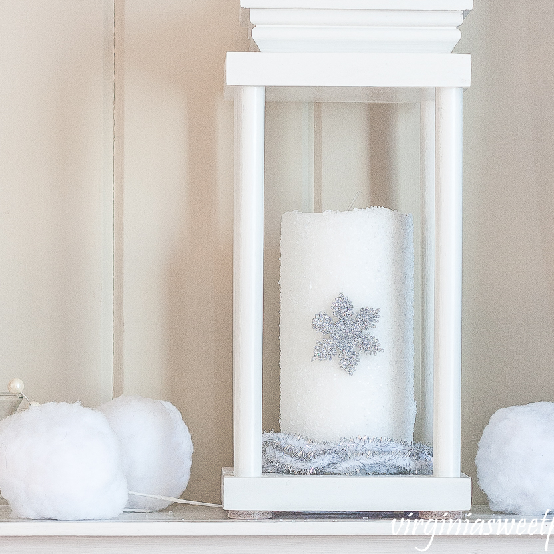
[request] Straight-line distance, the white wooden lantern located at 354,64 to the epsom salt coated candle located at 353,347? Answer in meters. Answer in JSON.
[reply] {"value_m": 0.167}
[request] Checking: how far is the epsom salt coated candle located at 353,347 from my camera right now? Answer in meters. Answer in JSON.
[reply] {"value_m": 0.675}
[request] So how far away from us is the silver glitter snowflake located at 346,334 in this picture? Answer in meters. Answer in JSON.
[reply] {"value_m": 0.675}
